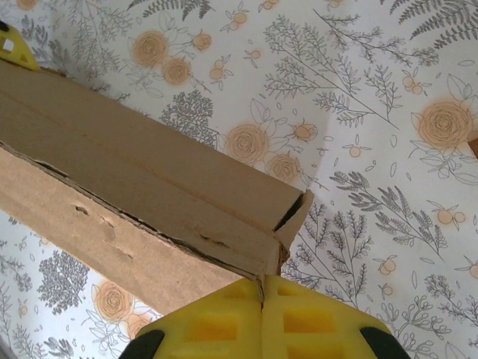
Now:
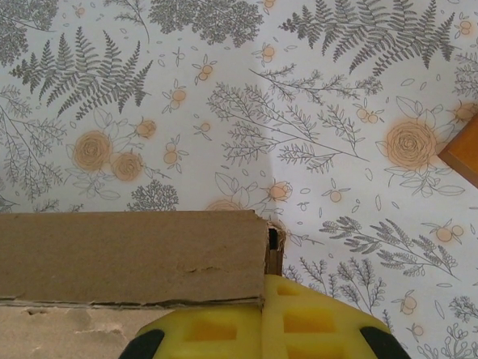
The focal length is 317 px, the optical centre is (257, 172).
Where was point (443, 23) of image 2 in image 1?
out of view
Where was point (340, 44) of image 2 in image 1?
[411, 6]
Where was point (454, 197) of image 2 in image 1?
[469, 186]
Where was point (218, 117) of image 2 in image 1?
[270, 49]
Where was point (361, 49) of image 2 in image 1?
[431, 18]
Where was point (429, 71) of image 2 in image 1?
out of view
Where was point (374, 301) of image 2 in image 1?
[358, 253]
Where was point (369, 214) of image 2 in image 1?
[380, 177]
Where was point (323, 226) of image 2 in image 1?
[334, 175]
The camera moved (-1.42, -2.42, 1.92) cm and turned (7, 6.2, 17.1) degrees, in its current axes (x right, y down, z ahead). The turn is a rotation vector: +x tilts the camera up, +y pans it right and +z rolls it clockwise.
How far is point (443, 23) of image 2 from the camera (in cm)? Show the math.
Same point in image 1: out of view, so can't triangulate
Depth ≈ 28.6 cm
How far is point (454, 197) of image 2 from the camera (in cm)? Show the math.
Same point in image 1: (469, 186)
Lens distortion: small
Without the rotation = (469, 186) rotated by (-7, -6.2, -17.1) degrees = (424, 168)
Shift in x = 424 - 454 = -30 px
Pixels from centre = 424 - 257 = 167 px
Depth = (focal length · move right - pixels from centre · move ahead) / shift = (317 · (-1.42) - 167 · 1.92) / (-30) = (-450.14 - 320.64) / (-30) = -770.78 / (-30) = 25.7 cm
